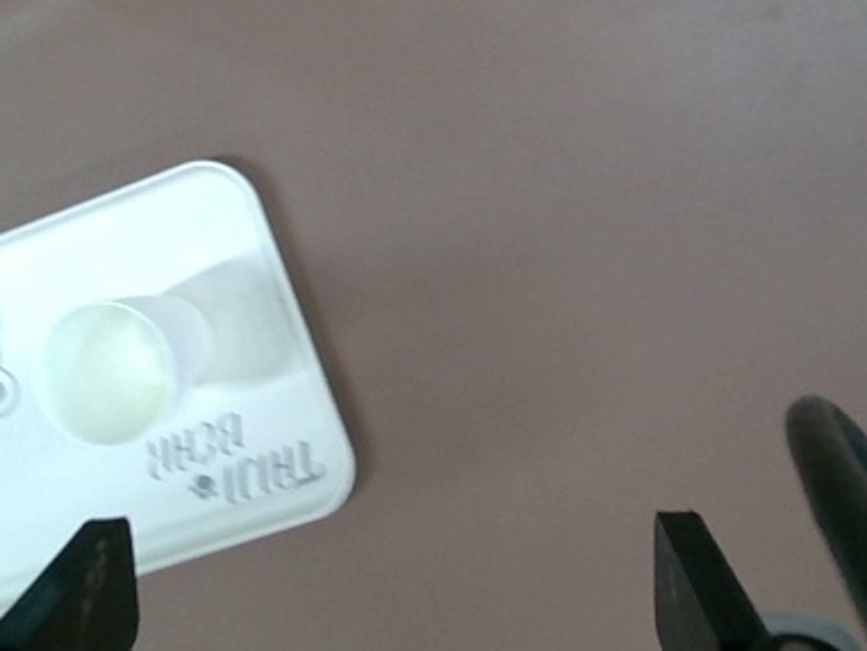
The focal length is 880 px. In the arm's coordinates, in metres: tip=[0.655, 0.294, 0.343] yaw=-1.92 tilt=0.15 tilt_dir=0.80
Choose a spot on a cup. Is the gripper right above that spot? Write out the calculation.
Cup: at (119, 360)
Where the gripper would land: (509, 277)
Error right in the image ≈ -0.228 m
Error up in the image ≈ -0.047 m
Image right, in the arm's axes = (cos(yaw), sin(yaw)) = (cos(-1.92), sin(-1.92)) = (-0.342, -0.940)
Image up, in the arm's axes = (-sin(yaw), cos(yaw)) = (0.940, -0.342)
Move = error right × image right + error up × image up = -0.228 × (-0.342, -0.940) + (-0.047) × (0.940, -0.342) = (0.034, 0.230) m
Target = tip + move = (0.655, 0.294) + (0.034, 0.230) = (0.689, 0.524) m
Length of the move = √(0.034² + 0.230²) = 0.232 m
Lined up (within 0.02 m)? 0.232 ≥ 0.02, so no
